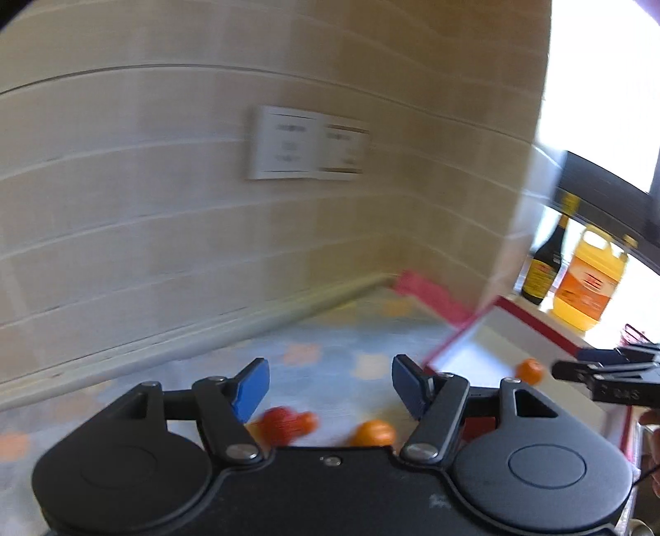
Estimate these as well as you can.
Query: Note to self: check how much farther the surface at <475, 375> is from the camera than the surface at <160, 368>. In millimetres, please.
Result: Approx. 73 millimeters
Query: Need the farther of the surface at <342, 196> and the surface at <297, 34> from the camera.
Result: The surface at <342, 196>
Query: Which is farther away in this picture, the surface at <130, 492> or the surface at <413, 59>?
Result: The surface at <413, 59>
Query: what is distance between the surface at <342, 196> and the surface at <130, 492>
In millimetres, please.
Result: Approx. 419 millimeters
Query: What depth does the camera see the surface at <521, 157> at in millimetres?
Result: Approx. 353 millimeters
